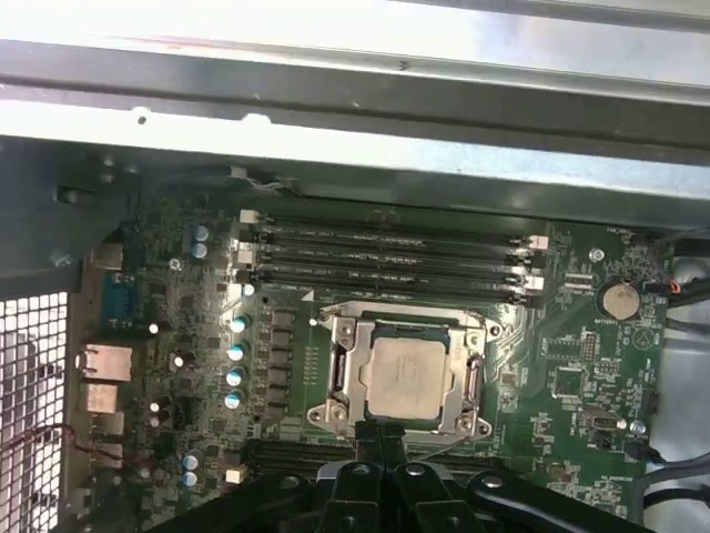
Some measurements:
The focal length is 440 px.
Query: What's the depth of the cpu located at (405, 378) in this frame? (in meters) Leave out the unit.
Result: 0.235
Query: Judging by depth only, is the surface at (180, 275) nearer to the viewer than the surface at (462, 139)?
Result: no
Query: What's the spatial distance between the surface at (303, 188) and the cover located at (346, 383)? (in meters) Leave out the unit.
Result: 0.106
Query: Report the depth value at the cover located at (346, 383). (in meters) Leave out the unit.
Result: 0.236
Query: depth of the surface at (303, 188)
(in meters) Leave out the unit.
Result: 0.232
Query: Need to know if the surface at (510, 244) is further from the camera than the surface at (95, 179).
Result: yes
